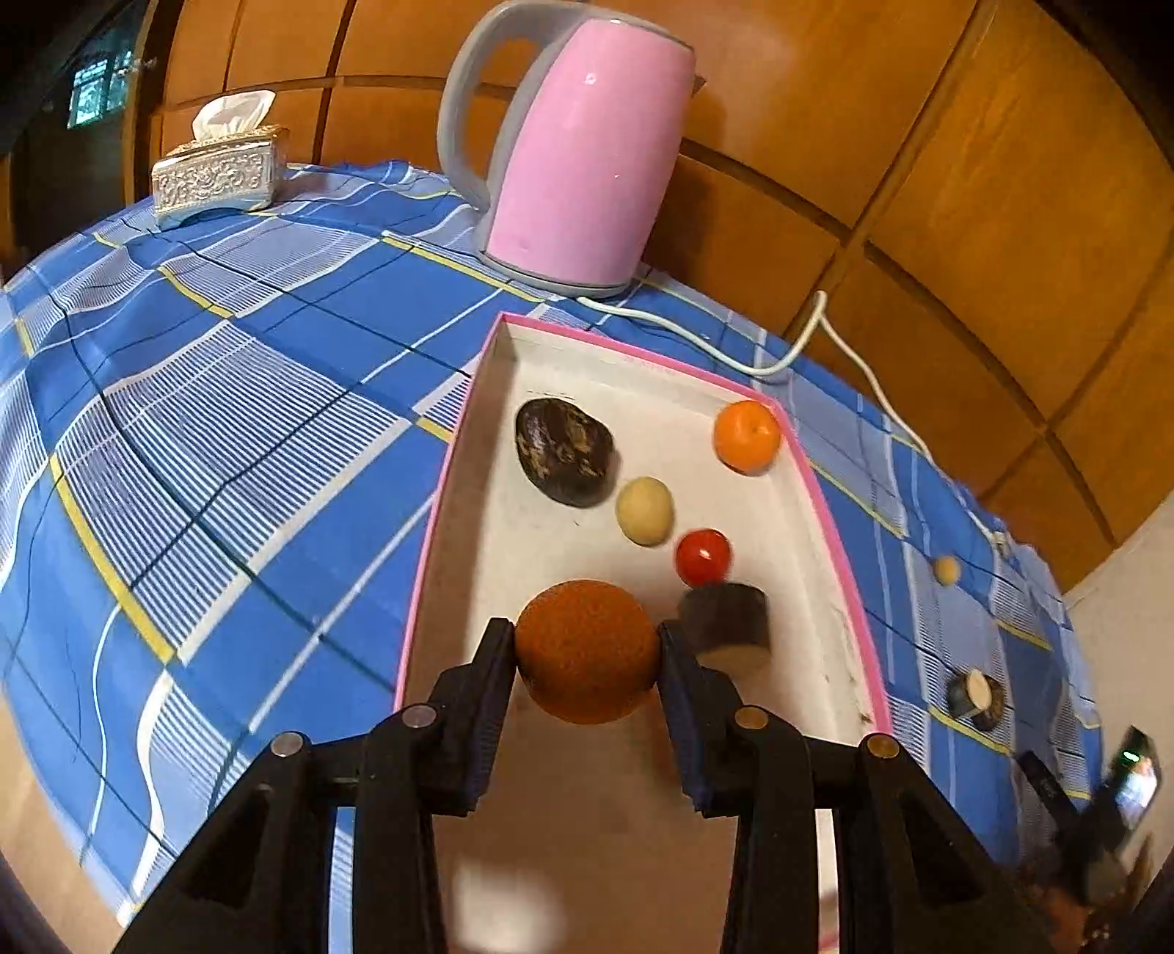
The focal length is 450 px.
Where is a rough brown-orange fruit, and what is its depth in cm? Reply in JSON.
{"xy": [585, 646], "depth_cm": 10.3}
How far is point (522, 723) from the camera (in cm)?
13.5
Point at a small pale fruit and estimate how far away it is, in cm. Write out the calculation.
Location: (644, 510)
Endpoints: (645, 476), (645, 547)
Apparent size = 547 - 476 = 71 px
Actual size ~ 3.0 cm
Distance = focal length * actual size / apparent size = 450 * 3.0 / 71 = 19.0 cm
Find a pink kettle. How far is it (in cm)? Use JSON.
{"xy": [580, 154], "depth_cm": 24.0}
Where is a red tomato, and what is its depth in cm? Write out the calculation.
Location: (703, 556)
Endpoints: (674, 562), (732, 551)
Apparent size = sqrt((732 - 674)**2 + (562 - 551)**2) = 59 px
Actual size ~ 2.5 cm
Distance = focal length * actual size / apparent size = 450 * 2.5 / 59 = 19.1 cm
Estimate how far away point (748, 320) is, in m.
0.459
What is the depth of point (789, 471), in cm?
24.6
